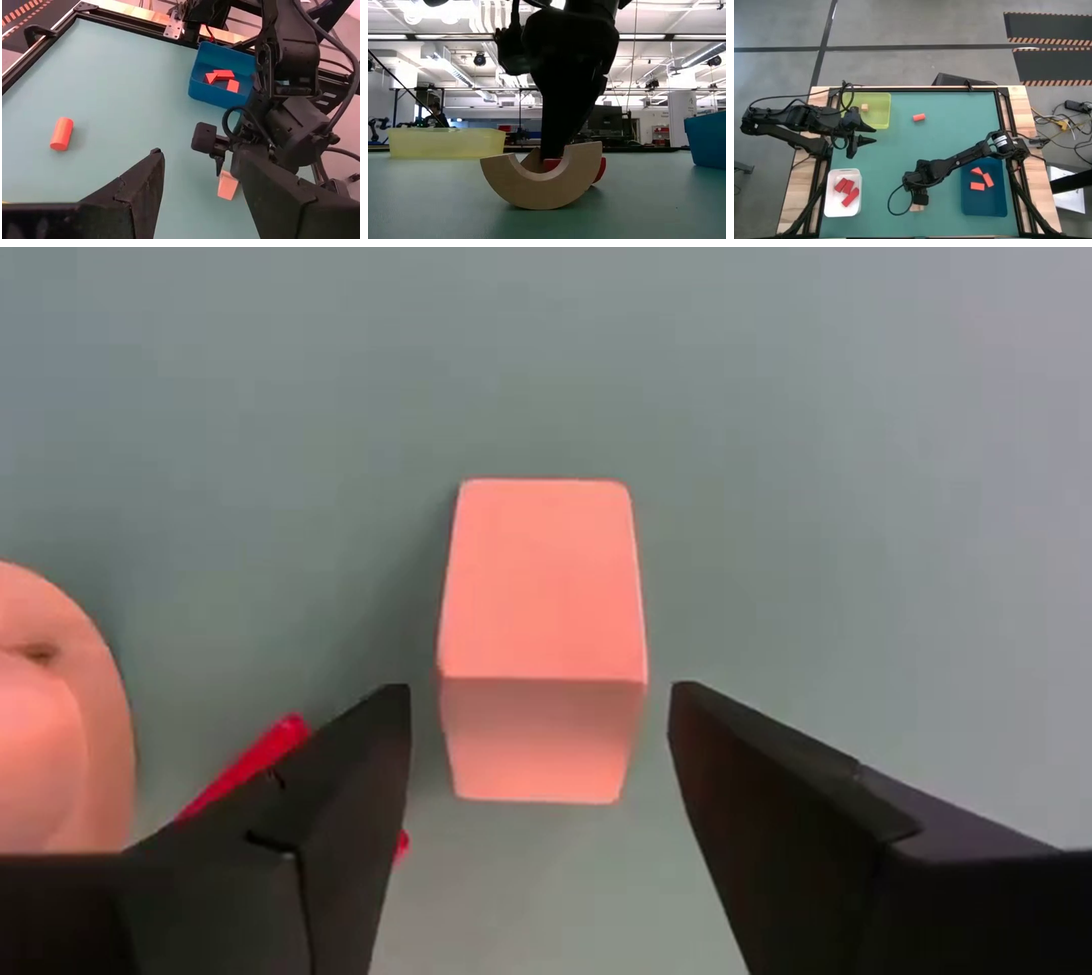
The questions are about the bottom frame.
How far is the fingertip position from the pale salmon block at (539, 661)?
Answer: 0.026 metres
